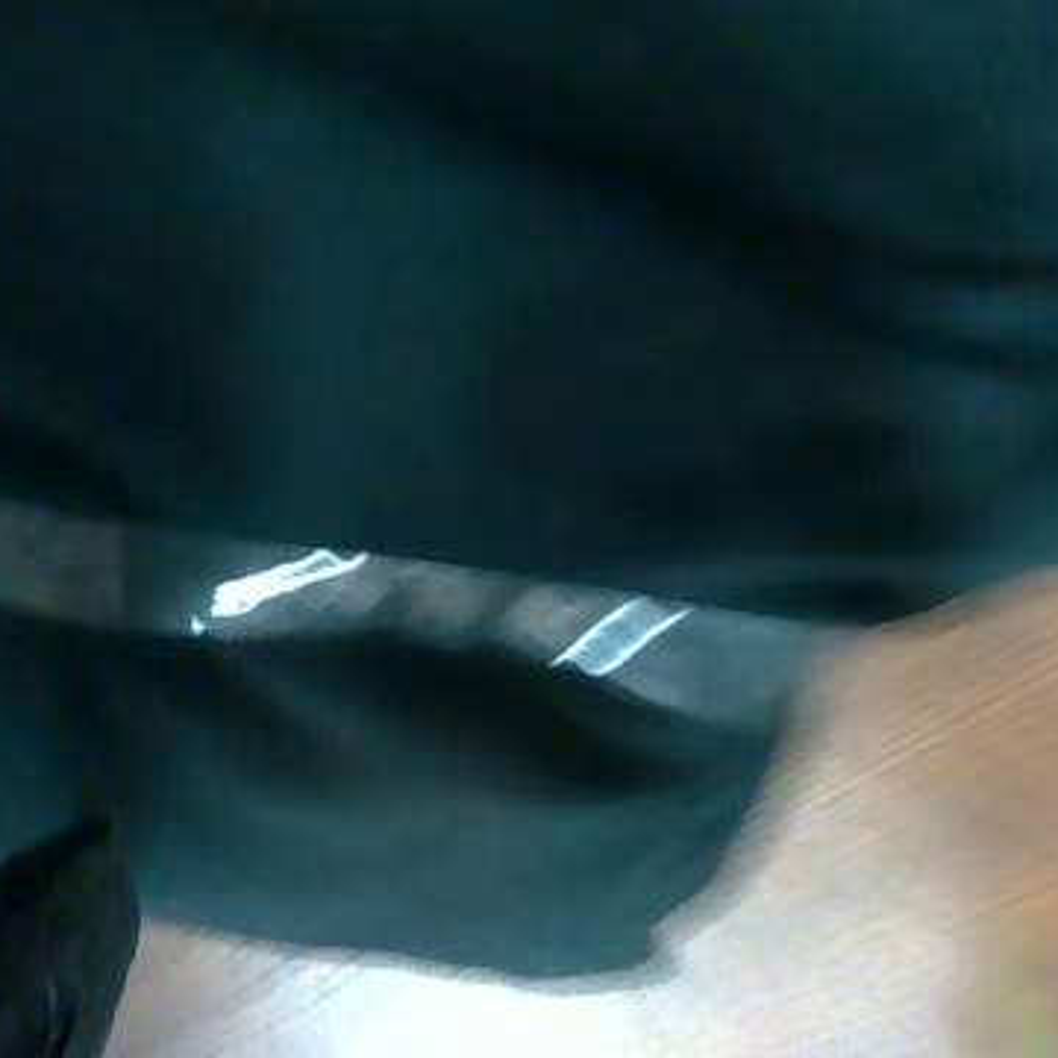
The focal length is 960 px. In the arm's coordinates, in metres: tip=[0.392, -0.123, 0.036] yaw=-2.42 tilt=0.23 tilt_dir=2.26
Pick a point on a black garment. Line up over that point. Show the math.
Black garment: at (797, 310)
Going straight down, the gripper lands at: (595, 572)
Gap right in the picture ≈ 0.022 m
Gap up in the picture ≈ 0.039 m
Picture right, in the arm's axes = (cos(yaw), sin(yaw)) = (cos(-2.42), sin(-2.42)) = (-0.751, -0.661)
Picture up, in the arm's axes = (-sin(yaw), cos(yaw)) = (0.661, -0.751)
Move = gap right * picture right + gap up * picture up = 0.022 * (-0.751, -0.661) + 0.039 * (0.661, -0.751) = (0.009, -0.044) m
Target = tip + move = (0.392, -0.123) + (0.009, -0.044) = (0.401, -0.167) m
Length of the move = sqrt(0.009^2 + (-0.044)^2) = 0.045 m
Lined up to begin with (within 0.02 m)? 0.045 >= 0.02, so no
